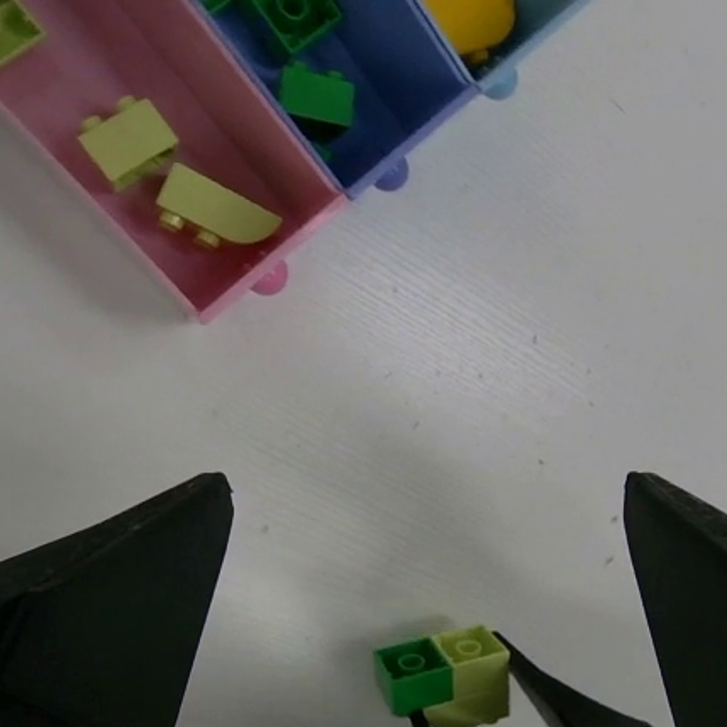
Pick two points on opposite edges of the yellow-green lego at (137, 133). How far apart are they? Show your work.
True size ≈ 3.1 cm
Edge pixels: (97, 164), (161, 116)
Size in pixels = √((161 - 97)² + (164 - 116)²) = 80 px
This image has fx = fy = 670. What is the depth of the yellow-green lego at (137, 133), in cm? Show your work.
Distance = focal length × true size / size in pixels = 670 × 3.1 / 80 = 26.0 cm
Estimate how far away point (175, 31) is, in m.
0.252
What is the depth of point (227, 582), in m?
0.329
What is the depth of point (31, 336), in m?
0.282
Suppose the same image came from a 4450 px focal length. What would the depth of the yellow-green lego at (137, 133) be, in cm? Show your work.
Distance = focal length × true size / size in pixels = 4450 × 3.1 / 80 = 172.4 cm
